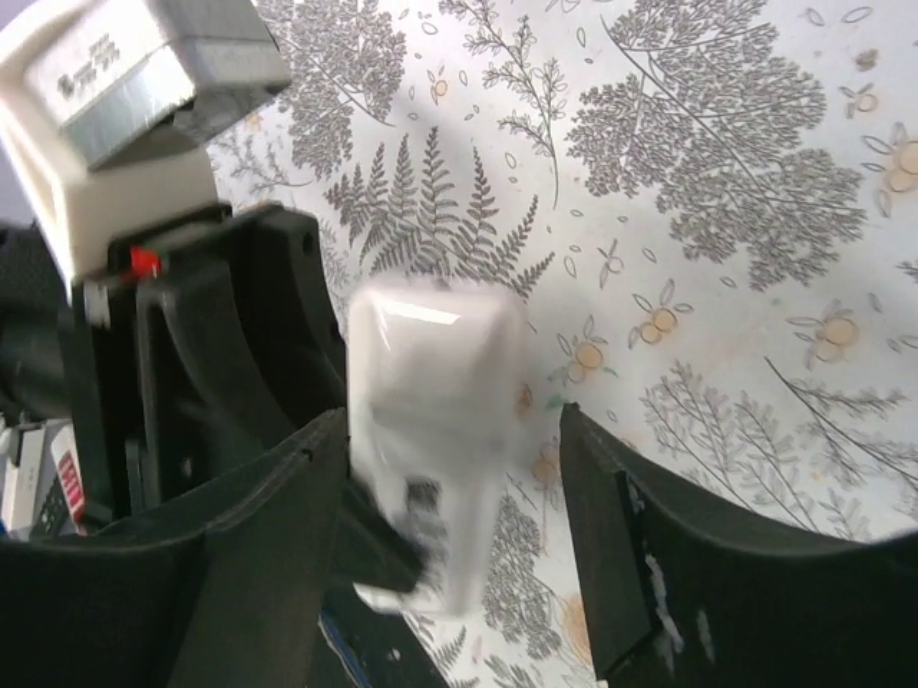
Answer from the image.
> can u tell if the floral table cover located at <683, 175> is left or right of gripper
right
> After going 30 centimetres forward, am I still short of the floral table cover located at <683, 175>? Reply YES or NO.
NO.
